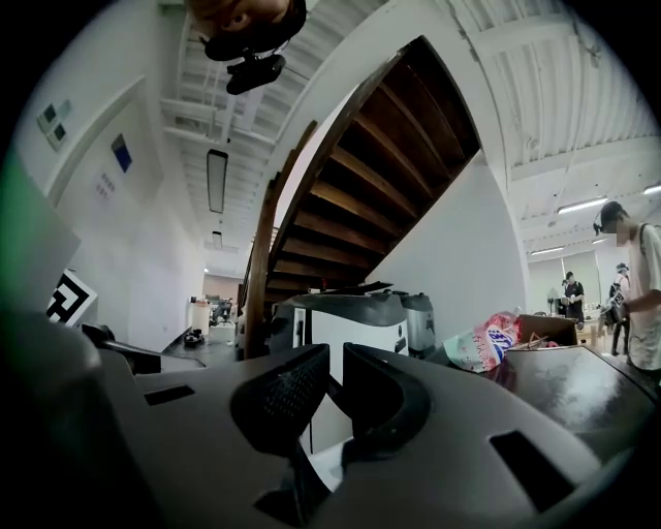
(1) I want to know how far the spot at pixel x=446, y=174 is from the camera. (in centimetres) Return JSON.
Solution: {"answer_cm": 133}
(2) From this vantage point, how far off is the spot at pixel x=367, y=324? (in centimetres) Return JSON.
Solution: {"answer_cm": 55}
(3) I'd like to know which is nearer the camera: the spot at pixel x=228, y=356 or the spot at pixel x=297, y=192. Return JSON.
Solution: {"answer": "spot at pixel x=297, y=192"}
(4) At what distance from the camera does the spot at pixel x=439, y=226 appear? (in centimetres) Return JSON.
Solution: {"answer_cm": 151}
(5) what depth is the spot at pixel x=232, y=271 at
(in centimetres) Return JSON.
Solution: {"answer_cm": 534}
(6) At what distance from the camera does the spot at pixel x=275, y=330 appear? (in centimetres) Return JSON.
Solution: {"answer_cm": 83}
